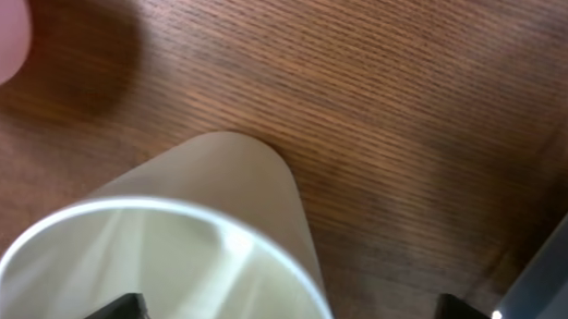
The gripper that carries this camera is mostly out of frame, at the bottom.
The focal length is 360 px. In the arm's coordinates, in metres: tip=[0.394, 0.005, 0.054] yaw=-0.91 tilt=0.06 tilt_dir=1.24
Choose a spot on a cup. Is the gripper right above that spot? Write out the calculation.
Cup: pixel (188, 234)
Going straight down, the gripper lands at: (294, 203)
Offset right in the picture ~ -0.045 m
Offset up in the picture ~ -0.011 m
Picture right, in the arm's axes = (cos(yaw), sin(yaw)) = (cos(-0.91), sin(-0.91)) = (0.614, -0.790)
Picture up, in the arm's axes = (-sin(yaw), cos(yaw)) = (0.790, 0.614)
Move = offset right * picture right + offset up * picture up = -0.045 * (0.614, -0.790) + (-0.011) * (0.790, 0.614) = (-0.036, 0.029) m
Target = tip + move = (0.394, 0.005) + (-0.036, 0.029) = (0.358, 0.034) m
Distance to move = sqrt((-0.036)**2 + 0.029**2) = 0.046 m
Lined up (within 0.02 m)? 0.046 >= 0.02, so no
